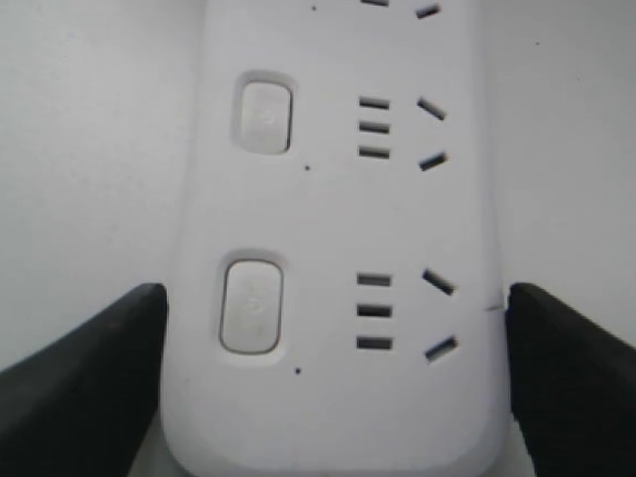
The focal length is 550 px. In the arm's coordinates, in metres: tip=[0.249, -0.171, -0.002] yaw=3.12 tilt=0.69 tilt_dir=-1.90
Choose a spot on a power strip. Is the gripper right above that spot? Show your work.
Power strip: pixel (334, 360)
Going straight down, the gripper lands at: (341, 345)
Error right in the image ≈ -0.004 m
Error up in the image ≈ -0.003 m
Image right, in the arm's axes = (cos(yaw), sin(yaw)) = (cos(3.12), sin(3.12)) = (-1.000, 0.022)
Image up, in the arm's axes = (-sin(yaw), cos(yaw)) = (-0.022, -1.000)
Move = error right × image right + error up × image up = -0.004 × (-1.000, 0.022) + (-0.003) × (-0.022, -1.000) = (0.004, 0.003) m
Target = tip + move = (0.249, -0.171) + (0.004, 0.003) = (0.253, -0.168) m
Distance to move = √(0.004² + 0.003²) = 0.005 m
Lined up (within 0.02 m)? 0.005 < 0.02, so yes
